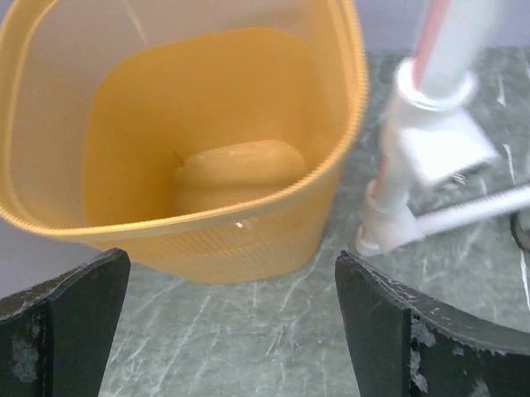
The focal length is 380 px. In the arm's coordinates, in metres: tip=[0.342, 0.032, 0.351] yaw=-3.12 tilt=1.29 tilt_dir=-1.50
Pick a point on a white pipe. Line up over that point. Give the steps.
White pipe: at (461, 19)
Going straight down, the gripper lands at: (285, 334)
Error right in the picture: about 0.090 m
Error up in the picture: about 0.074 m
Picture right, in the arm's axes = (cos(yaw), sin(yaw)) = (cos(-3.12), sin(-3.12)) = (-1.000, -0.022)
Picture up, in the arm's axes = (-sin(yaw), cos(yaw)) = (0.022, -1.000)
Move = error right * picture right + error up * picture up = 0.090 * (-1.000, -0.022) + 0.074 * (0.022, -1.000) = (-0.088, -0.076) m
Goal = tip + move = (0.342, 0.032) + (-0.088, -0.076) = (0.254, -0.044) m
Distance to move = sqrt((-0.088)^2 + (-0.076)^2) = 0.116 m
Lined up already (within 0.02 m)? 0.116 >= 0.02, so no
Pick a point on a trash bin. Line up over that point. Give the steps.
Trash bin: at (173, 108)
Going straight down, the gripper lands at: (285, 334)
Error right in the picture: about -0.118 m
Error up in the picture: about 0.250 m
Picture right, in the arm's axes = (cos(yaw), sin(yaw)) = (cos(-3.12), sin(-3.12)) = (-1.000, -0.022)
Picture up, in the arm's axes = (-sin(yaw), cos(yaw)) = (0.022, -1.000)
Move = error right * picture right + error up * picture up = -0.118 * (-1.000, -0.022) + 0.250 * (0.022, -1.000) = (0.123, -0.247) m
Goal = tip + move = (0.342, 0.032) + (0.123, -0.247) = (0.465, -0.215) m
Distance to move = sqrt(0.123^2 + (-0.247)^2) = 0.276 m
Lined up already (within 0.02 m)? 0.276 >= 0.02, so no
